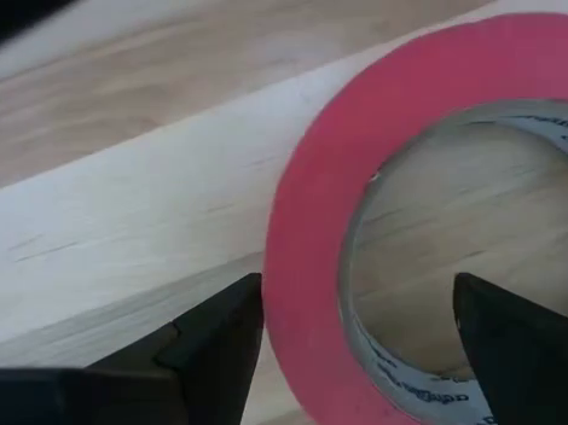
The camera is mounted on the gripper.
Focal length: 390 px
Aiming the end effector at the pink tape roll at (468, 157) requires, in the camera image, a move up.
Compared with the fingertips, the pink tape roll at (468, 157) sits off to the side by 31 mm to the right.
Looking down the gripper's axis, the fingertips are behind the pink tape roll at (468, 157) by 16 mm.
